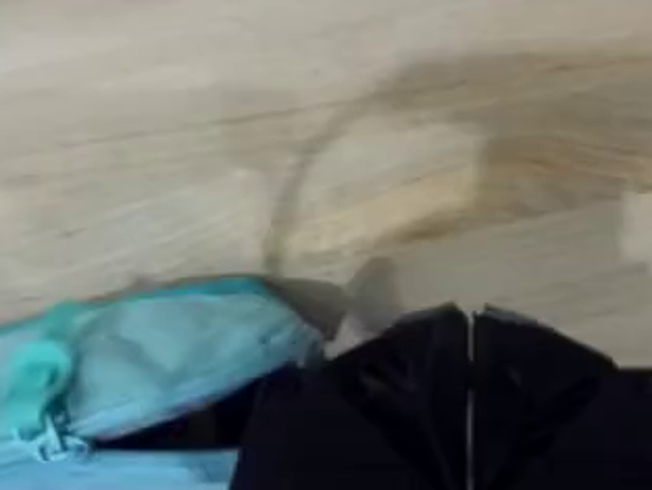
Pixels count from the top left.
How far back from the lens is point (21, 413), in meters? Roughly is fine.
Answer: 0.24 m
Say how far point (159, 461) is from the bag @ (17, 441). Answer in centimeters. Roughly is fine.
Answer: 5 cm
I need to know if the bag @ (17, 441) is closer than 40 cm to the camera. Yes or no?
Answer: Yes
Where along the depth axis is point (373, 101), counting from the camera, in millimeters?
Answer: 310 mm
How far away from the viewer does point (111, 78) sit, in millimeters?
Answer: 327 mm
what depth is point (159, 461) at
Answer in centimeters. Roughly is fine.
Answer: 27 cm
